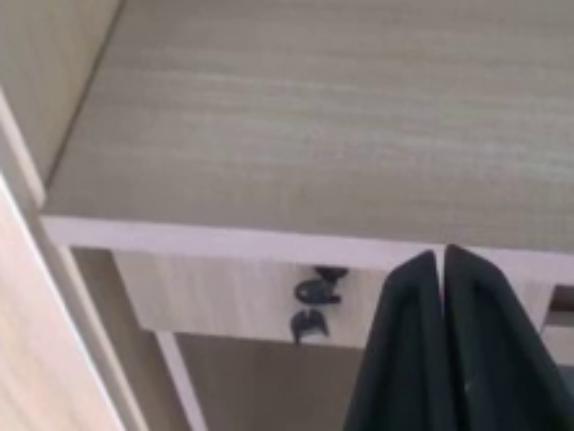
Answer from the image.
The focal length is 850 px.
Work out how much farther the point at <1, 380> lies from the camera than the point at <388, 125> does. In cm, please. A rough figure will do. Leave out the unit. 16
Guess how far the point at <97, 73> is from the lens. In cm, please. A rough figure will do. Leave out the unit. 61
I'd like the distance from the camera to the point at <105, 336>. In cm, please. A rough figure will do. Leave out the unit. 66
Which has more distance from the camera: the point at <468, 105> or the point at <341, 359>? point at <341, 359>
How far would I have to move to get from the point at <1, 380> to the point at <401, 14> in a straight line (cm)? A rough figure will do. Leave out the unit. 43
